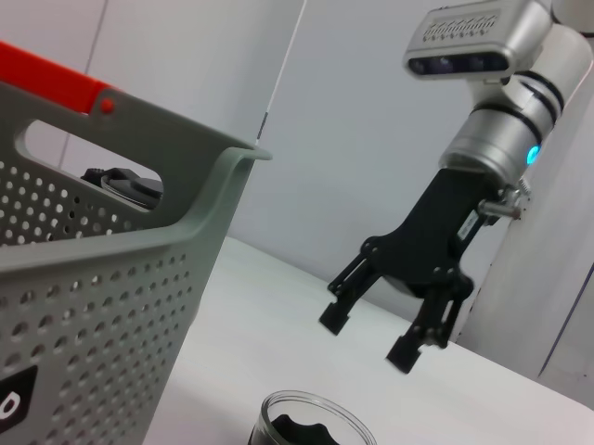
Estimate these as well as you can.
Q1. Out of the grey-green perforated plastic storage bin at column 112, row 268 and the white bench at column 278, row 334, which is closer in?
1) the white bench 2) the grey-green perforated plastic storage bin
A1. 2)

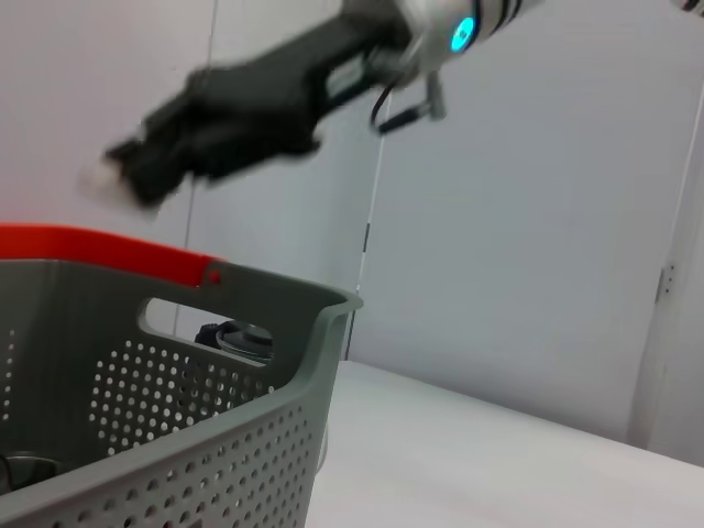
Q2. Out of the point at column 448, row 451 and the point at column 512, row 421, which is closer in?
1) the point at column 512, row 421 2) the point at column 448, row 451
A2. 2)

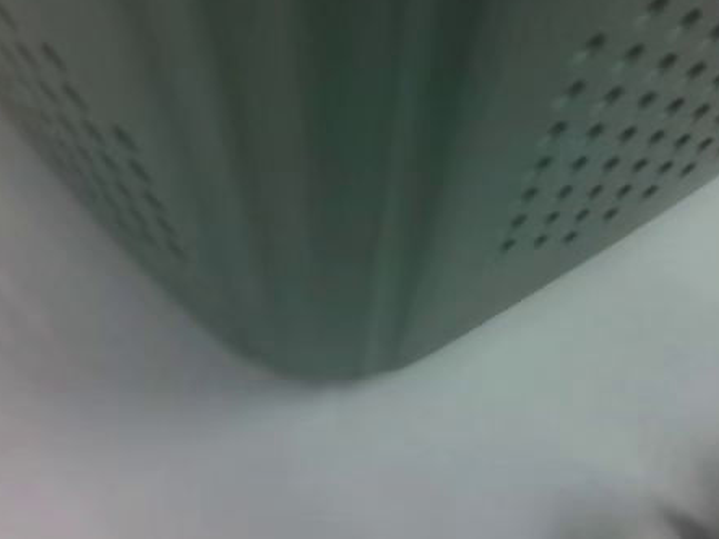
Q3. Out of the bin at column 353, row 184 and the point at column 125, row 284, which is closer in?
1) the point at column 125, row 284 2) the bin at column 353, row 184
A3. 2)

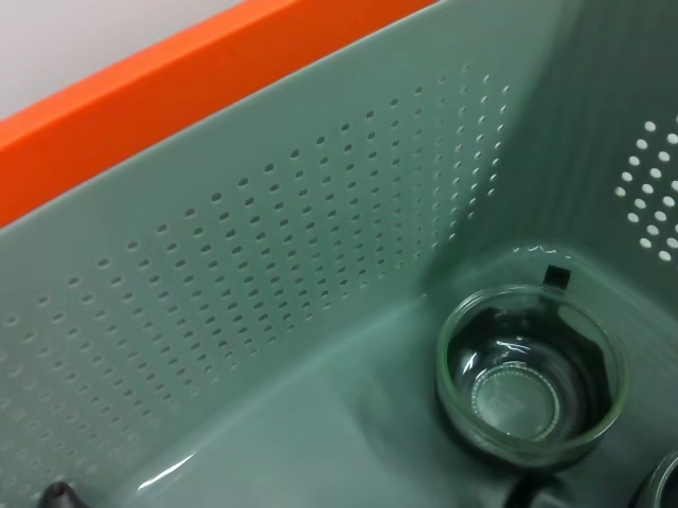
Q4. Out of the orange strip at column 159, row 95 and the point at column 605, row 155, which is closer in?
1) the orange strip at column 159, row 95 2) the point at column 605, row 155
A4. 1)

